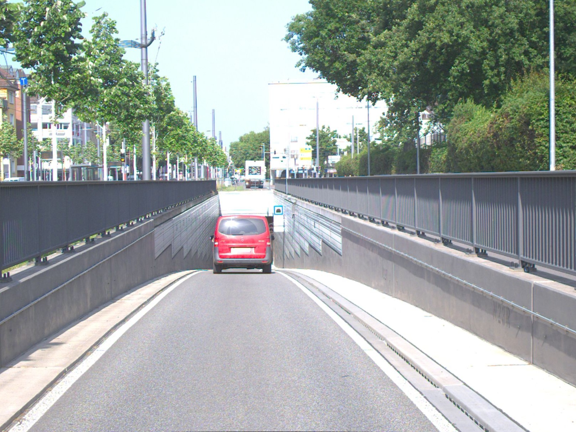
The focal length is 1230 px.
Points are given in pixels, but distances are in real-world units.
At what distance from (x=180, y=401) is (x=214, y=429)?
120 centimetres

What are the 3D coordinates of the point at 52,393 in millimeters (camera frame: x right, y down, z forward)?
(-1881, 1409, 9815)

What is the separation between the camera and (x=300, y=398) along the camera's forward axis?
9.60m

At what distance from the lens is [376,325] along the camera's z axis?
16151 mm

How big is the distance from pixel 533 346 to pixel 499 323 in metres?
1.47

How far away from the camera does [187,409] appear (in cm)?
916

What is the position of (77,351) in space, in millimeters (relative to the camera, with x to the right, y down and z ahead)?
(-2138, 1370, 12500)

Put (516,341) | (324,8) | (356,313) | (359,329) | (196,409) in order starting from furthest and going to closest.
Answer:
(324,8) > (356,313) > (359,329) > (516,341) > (196,409)

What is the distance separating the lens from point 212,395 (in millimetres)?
9838

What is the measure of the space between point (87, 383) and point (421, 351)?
148 inches

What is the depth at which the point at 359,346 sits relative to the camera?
44.1 ft

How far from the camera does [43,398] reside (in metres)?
9.48

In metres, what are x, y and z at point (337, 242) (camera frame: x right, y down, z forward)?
(1.52, 0.81, 37.86)

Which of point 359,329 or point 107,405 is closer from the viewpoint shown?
point 107,405

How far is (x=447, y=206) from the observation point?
18.0 meters

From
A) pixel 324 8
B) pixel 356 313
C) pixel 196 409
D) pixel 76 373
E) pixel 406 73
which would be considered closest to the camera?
pixel 196 409

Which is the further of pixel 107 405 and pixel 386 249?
pixel 386 249

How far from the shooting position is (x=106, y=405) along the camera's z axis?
9.36 meters

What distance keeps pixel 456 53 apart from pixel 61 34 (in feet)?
119

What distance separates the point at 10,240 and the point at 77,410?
385cm

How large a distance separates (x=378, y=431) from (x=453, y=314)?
800cm

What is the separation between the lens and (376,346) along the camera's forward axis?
13.5 meters

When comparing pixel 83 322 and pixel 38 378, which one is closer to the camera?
pixel 38 378
